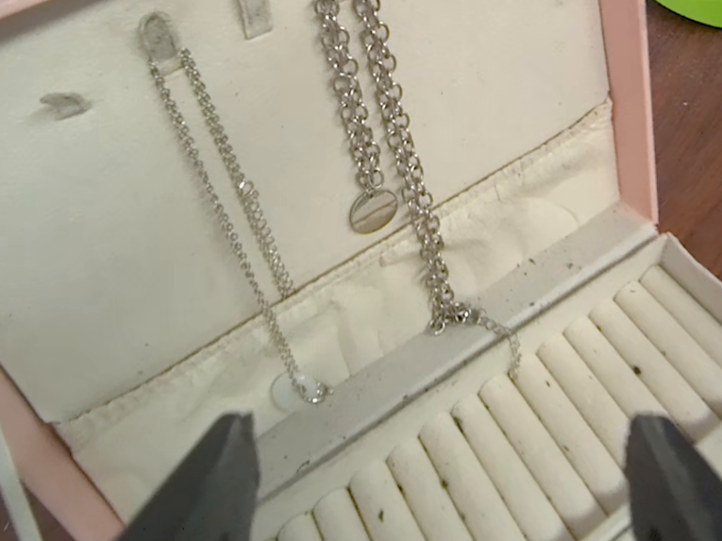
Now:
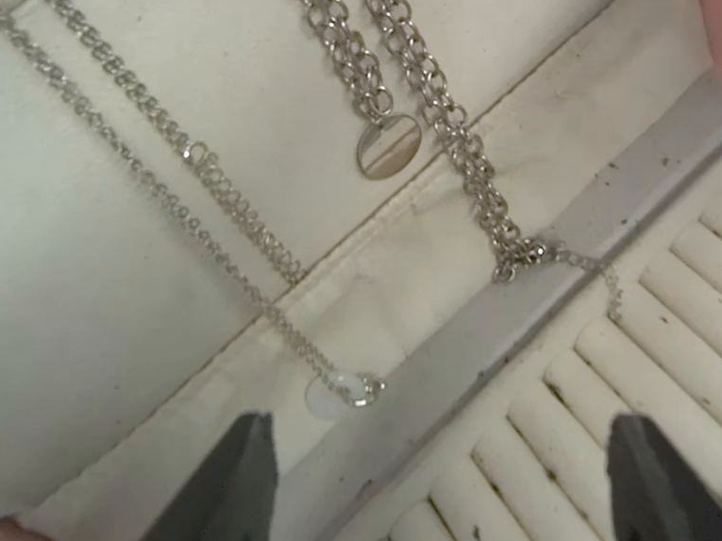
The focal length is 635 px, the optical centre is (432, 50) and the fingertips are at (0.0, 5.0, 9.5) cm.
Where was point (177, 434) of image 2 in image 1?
[179, 390]
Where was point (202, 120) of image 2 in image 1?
[255, 167]
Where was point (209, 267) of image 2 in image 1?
[232, 271]
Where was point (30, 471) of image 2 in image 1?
[75, 393]
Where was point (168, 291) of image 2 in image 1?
[200, 282]
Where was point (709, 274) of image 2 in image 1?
[586, 356]
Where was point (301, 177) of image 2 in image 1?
[308, 220]
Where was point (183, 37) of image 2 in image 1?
[259, 110]
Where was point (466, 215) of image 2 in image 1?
[417, 274]
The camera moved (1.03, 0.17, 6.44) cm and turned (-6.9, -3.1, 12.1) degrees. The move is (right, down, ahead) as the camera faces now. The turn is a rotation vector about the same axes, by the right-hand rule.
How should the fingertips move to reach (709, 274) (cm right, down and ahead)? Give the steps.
Match in image 1: (586, 356)
Lens distortion: small, but non-square pixels can throw off triangulation
Estimated depth ≈ 21.4 cm
Right of the camera ≈ 9.3 cm
Down from the camera ≈ 7.0 cm
From the fingertips = (right, down, depth) − fingertips = (9.3, 7.0, 21.4) − (0.0, 5.0, 9.5) = (9.3, 2.0, 11.9) cm
Between the fingers? no
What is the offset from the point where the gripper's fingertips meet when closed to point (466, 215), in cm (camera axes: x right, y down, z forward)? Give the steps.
Match in image 1: (417, 274)
Lens distortion: small, but non-square pixels can throw off triangulation
Estimated depth ≈ 21.6 cm
Right of the camera ≈ 1.1 cm
Down from the camera ≈ 5.3 cm
From the fingertips = (right, down, depth) − fingertips = (1.1, 5.3, 21.6) − (0.0, 5.0, 9.5) = (1.1, 0.3, 12.1) cm
Between the fingers? no
